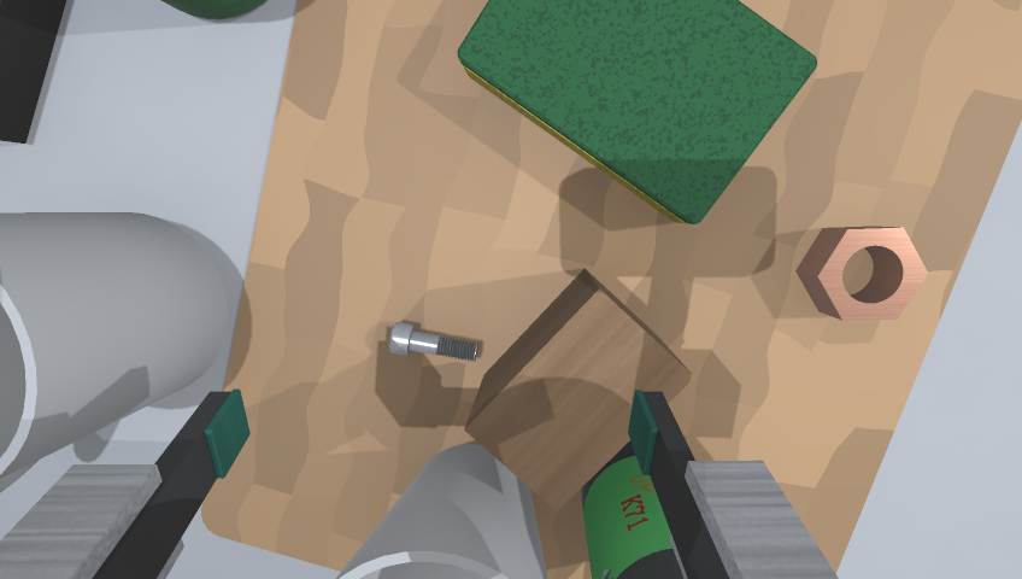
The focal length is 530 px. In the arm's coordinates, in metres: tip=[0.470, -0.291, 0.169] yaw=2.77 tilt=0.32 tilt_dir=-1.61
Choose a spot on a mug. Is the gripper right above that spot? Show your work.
Mug: pixel (97, 325)
Spot straight below the gripper: (481, 333)
Offset right in the picture: about -0.106 m
Offset up in the picture: about 0.013 m
Picture right, in the arm's axes = (cos(yaw), sin(yaw)) = (cos(2.77), sin(2.77)) = (-0.932, 0.363)
Picture up, in the arm's axes = (-sin(yaw), cos(yaw)) = (-0.363, -0.932)
Move = offset right * picture right + offset up * picture up = -0.106 * (-0.932, 0.363) + 0.013 * (-0.363, -0.932) = (0.094, -0.051) m
Target = tip + move = (0.470, -0.291) + (0.094, -0.051) = (0.564, -0.342) m
Distance to move = sqrt(0.094^2 + (-0.051)^2) = 0.107 m
Lined up (within 0.02 m)? 0.107 >= 0.02, so no
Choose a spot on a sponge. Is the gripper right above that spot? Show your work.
Sponge: pixel (642, 86)
Spot straight below the gripper: (481, 333)
Offset right in the picture: about 0.055 m
Offset up in the picture: about 0.090 m
Picture right, in the arm's axes = (cos(yaw), sin(yaw)) = (cos(2.77), sin(2.77)) = (-0.932, 0.363)
Picture up, in the arm's axes = (-sin(yaw), cos(yaw)) = (-0.363, -0.932)
Move = offset right * picture right + offset up * picture up = 0.055 * (-0.932, 0.363) + 0.090 * (-0.363, -0.932) = (-0.084, -0.064) m
Target = tip + move = (0.470, -0.291) + (-0.084, -0.064) = (0.386, -0.355) m
Distance to move = sqrt((-0.084)^2 + (-0.064)^2) = 0.106 m
Lined up (within 0.02 m)? 0.106 >= 0.02, so no
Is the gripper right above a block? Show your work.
Block: pixel (571, 390)
Spot straight below the gripper: (481, 333)
Offset right in the picture: about 0.033 m
Offset up in the picture: about -0.003 m
Picture right, in the arm's axes = (cos(yaw), sin(yaw)) = (cos(2.77), sin(2.77)) = (-0.932, 0.363)
Picture up, in the arm's axes = (-sin(yaw), cos(yaw)) = (-0.363, -0.932)
Move = offset right * picture right + offset up * picture up = 0.033 * (-0.932, 0.363) + (-0.003) * (-0.363, -0.932) = (-0.030, 0.015) m
Target = tip + move = (0.470, -0.291) + (-0.030, 0.015) = (0.440, -0.276) m
Distance to move = sqrt((-0.030)^2 + 0.015^2) = 0.034 m
Lined up (within 0.02 m)? 0.034 >= 0.02, so no
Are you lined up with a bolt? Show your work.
Bolt: pixel (428, 343)
Spot straight below the gripper: (481, 333)
Offset right in the picture: about -0.020 m
Offset up in the picture: about -0.002 m
Picture right, in the arm's axes = (cos(yaw), sin(yaw)) = (cos(2.77), sin(2.77)) = (-0.932, 0.363)
Picture up, in the arm's axes = (-sin(yaw), cos(yaw)) = (-0.363, -0.932)
Move = offset right * picture right + offset up * picture up = -0.020 * (-0.932, 0.363) + (-0.002) * (-0.363, -0.932) = (0.019, -0.005) m
Target = tip + move = (0.470, -0.291) + (0.019, -0.005) = (0.489, -0.296) m
Distance to move = sqrt(0.019^2 + (-0.005)^2) = 0.01965 m
Lined up (within 0.02 m)? 0.01965 < 0.02, so yes
